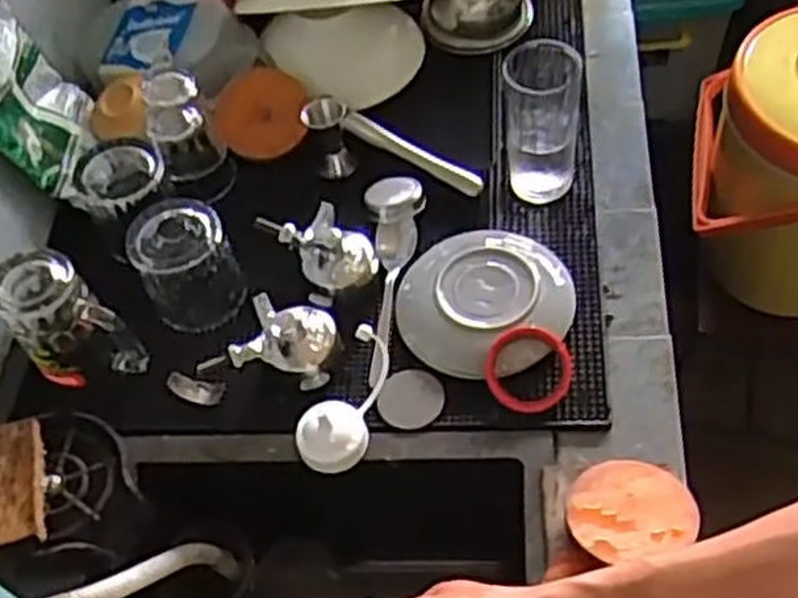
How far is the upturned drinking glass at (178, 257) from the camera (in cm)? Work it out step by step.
Endpoints: (155, 203), (217, 328)
Actual size ≈ 12.7 cm
Size in pixels = √((217 − 155)² + (328 − 203)²) = 140 px
Focal length ≈ 900 px
Depth = focal length × actual size / size in pixels = 900 × 12.7 / 140 = 81.6 cm
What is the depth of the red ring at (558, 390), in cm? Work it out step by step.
Endpoints: (483, 369), (574, 369)
Actual size ≈ 7.7 cm
Size in pixels = 574 − 483 = 91 px
Depth = focal length × actual size / size in pixels = 900 × 7.7 / 91 = 76.2 cm
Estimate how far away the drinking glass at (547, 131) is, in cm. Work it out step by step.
Endpoints: (541, 38), (541, 205)
Actual size ≈ 15.8 cm
Size in pixels = 205 − 38 = 167 px
Depth = focal length × actual size / size in pixels = 900 × 15.8 / 167 = 85.1 cm
